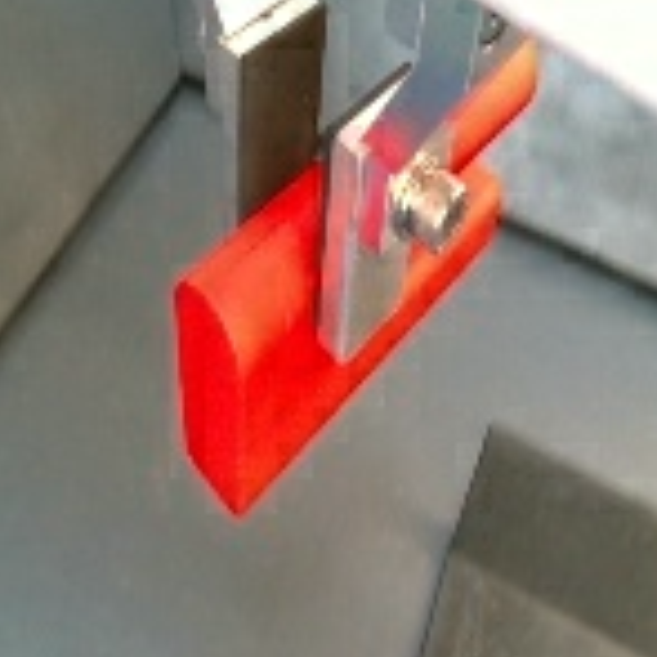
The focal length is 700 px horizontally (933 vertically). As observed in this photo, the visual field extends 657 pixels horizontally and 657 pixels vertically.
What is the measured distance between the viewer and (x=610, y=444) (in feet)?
1.03

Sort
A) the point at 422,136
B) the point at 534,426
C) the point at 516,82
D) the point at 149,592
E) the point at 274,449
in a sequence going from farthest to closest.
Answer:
1. the point at 534,426
2. the point at 149,592
3. the point at 516,82
4. the point at 274,449
5. the point at 422,136

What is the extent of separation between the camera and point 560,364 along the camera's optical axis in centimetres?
33.5

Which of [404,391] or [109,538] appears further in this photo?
[404,391]

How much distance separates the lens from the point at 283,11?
140 mm

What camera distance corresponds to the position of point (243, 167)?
0.477 ft

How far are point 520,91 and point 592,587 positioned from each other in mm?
143

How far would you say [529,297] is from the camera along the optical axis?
1.163ft

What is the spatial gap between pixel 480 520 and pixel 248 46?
7.06 inches

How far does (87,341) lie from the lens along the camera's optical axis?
31.0 cm

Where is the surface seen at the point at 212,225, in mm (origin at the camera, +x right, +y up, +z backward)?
(-59, 39, -356)

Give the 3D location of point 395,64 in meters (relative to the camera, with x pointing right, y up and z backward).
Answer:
(0.034, 0.102, -0.377)

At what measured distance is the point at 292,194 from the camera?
0.491ft

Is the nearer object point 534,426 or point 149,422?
point 149,422

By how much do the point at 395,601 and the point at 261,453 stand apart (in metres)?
0.14

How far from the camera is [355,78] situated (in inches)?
14.99

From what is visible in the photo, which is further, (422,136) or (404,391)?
(404,391)

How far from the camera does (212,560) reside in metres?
0.27

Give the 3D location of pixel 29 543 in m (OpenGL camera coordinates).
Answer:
(-0.117, -0.062, -0.259)

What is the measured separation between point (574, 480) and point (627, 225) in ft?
0.45

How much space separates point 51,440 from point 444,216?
218 millimetres

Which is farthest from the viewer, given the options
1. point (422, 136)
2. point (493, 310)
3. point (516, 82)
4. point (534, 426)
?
point (493, 310)

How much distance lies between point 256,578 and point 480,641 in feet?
0.28
